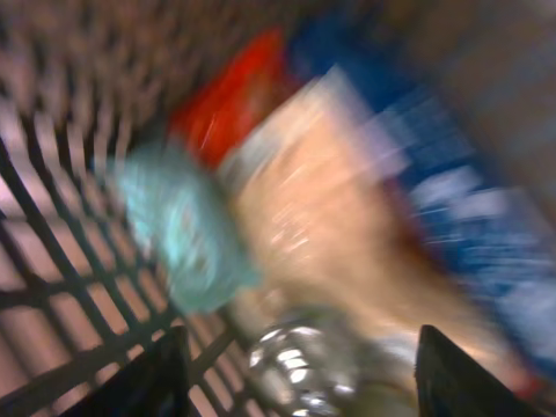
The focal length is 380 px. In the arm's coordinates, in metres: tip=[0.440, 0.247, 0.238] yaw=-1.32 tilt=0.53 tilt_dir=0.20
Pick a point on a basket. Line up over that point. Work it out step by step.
Basket: pixel (63, 71)
Where the gripper would land: (299, 279)
Error right in the picture ≈ -0.126 m
Error up in the picture ≈ 0.115 m
Picture right, in the arm's axes = (cos(yaw), sin(yaw)) = (cos(-1.32), sin(-1.32)) = (0.248, -0.969)
Picture up, in the arm's axes = (-sin(yaw), cos(yaw)) = (0.969, 0.248)
Move = error right * picture right + error up * picture up = -0.126 * (0.248, -0.969) + 0.115 * (0.969, 0.248) = (0.080, 0.151) m
Target = tip + move = (0.440, 0.247) + (0.080, 0.151) = (0.520, 0.398) m
Distance to move = sqrt(0.080^2 + 0.151^2) = 0.171 m
Lined up to begin with (within 0.02 m)? 0.171 >= 0.02, so no
